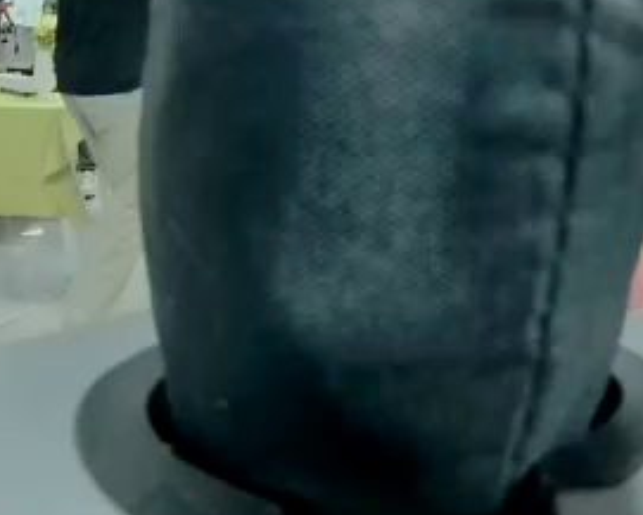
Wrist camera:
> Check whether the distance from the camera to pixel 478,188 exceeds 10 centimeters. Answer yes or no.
No
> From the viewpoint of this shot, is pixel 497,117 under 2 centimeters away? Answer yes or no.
No
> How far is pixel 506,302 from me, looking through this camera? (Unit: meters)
0.053 meters
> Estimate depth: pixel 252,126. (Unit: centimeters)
4.9 centimeters
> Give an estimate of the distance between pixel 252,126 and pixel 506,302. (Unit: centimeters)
4.6 centimeters
